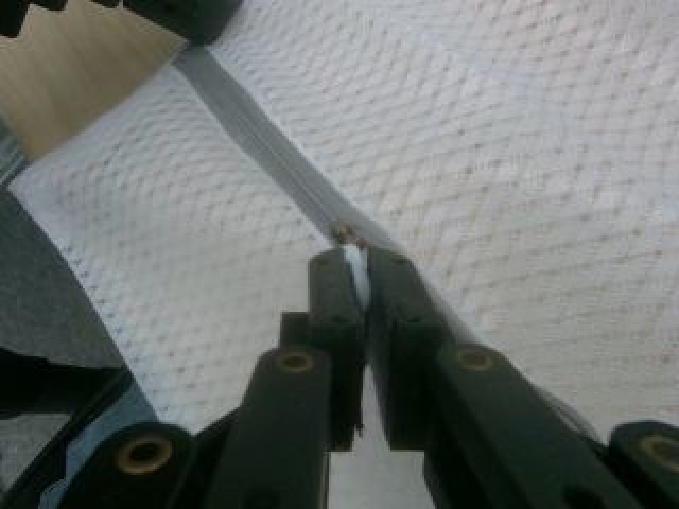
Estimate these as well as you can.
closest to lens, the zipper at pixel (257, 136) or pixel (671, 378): Pixel (671, 378).
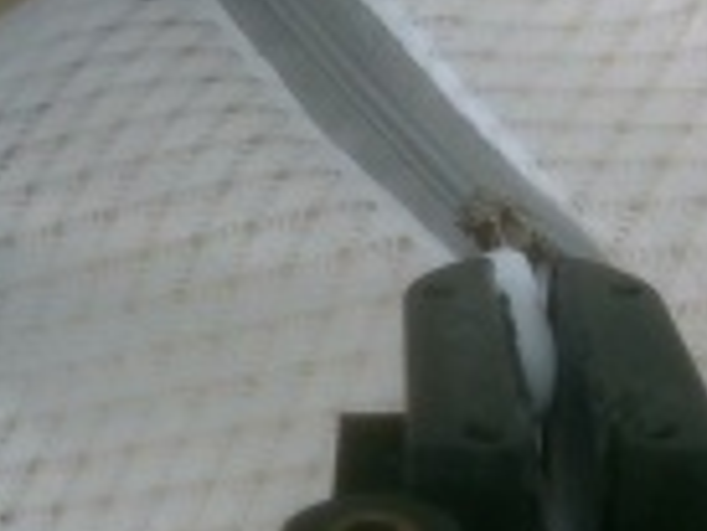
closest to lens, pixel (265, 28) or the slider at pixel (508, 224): The slider at pixel (508, 224).
